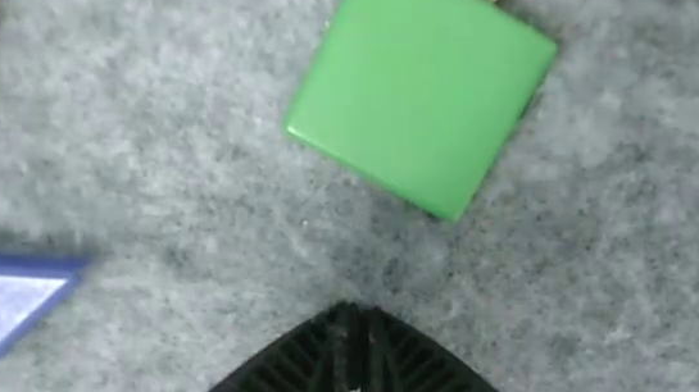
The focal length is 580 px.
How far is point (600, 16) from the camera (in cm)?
10.3
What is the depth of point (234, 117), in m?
0.105
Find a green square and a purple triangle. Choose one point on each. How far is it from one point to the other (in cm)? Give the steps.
Green square: pixel (423, 77), depth ≈ 9.6 cm
Purple triangle: pixel (22, 288), depth ≈ 10.1 cm
Gap in the image plane ≈ 7.7 cm
Depth gap = 10.1 - 9.6 = 0.5 cm
Straight-line distance = sqrt(gap in the image plane^2 + depth gap^2) = sqrt(7.7^2 + 0.5^2) = 7.7 cm
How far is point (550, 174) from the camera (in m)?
0.110
